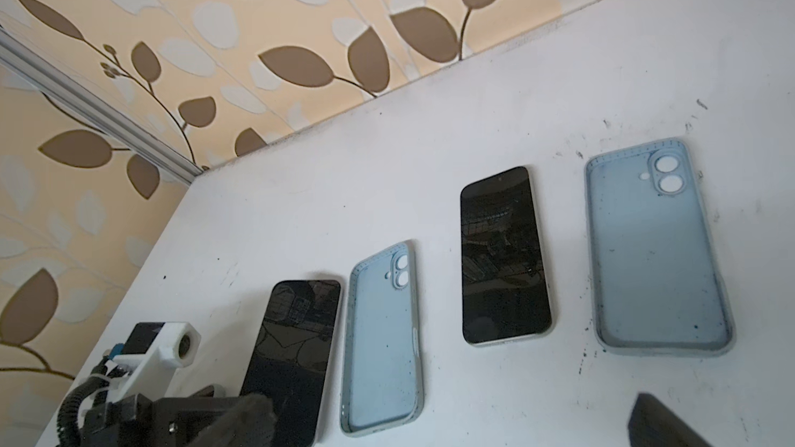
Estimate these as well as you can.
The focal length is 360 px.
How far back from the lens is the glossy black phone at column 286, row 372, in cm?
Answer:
It's about 33.7 centimetres away.
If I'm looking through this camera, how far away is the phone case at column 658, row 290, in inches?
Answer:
That's 9.2 inches.
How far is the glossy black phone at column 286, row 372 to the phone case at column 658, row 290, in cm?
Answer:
Close to 32.0 centimetres.
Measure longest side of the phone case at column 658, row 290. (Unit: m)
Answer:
About 0.150 metres, I think.
